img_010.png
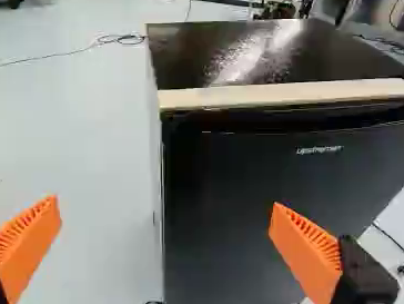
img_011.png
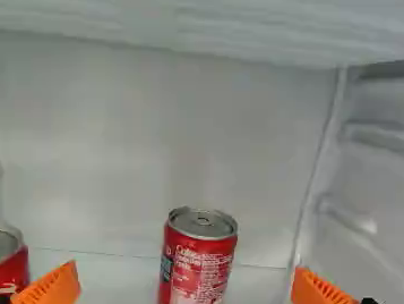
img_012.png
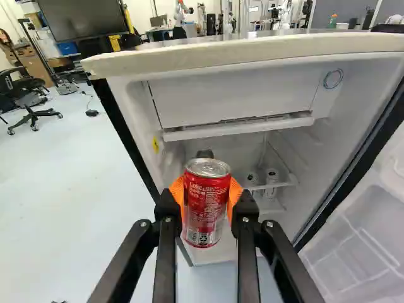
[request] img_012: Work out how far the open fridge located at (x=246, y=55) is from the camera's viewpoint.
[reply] Roughly 173 mm from the viewpoint.
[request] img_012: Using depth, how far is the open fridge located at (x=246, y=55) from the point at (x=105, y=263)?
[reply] ~984 mm
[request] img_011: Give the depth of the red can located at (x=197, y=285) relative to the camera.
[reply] It's about 181 mm away.
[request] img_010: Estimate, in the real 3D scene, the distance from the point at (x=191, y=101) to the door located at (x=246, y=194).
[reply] About 192 mm, straight-line.
